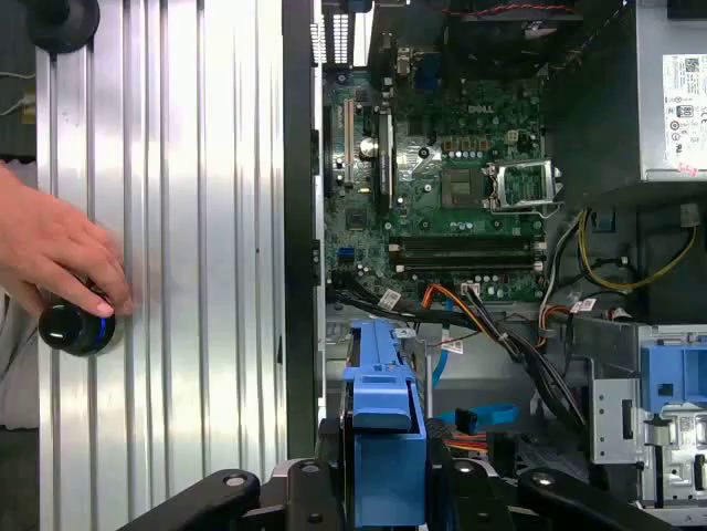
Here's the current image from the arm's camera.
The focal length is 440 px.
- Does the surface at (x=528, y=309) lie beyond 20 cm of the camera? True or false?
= true
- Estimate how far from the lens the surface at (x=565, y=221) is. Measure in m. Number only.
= 0.465
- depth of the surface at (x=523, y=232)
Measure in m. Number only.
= 0.455
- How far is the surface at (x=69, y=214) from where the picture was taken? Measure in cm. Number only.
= 43.4
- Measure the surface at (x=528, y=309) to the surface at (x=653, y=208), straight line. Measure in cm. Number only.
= 15.9
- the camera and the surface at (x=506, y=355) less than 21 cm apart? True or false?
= false
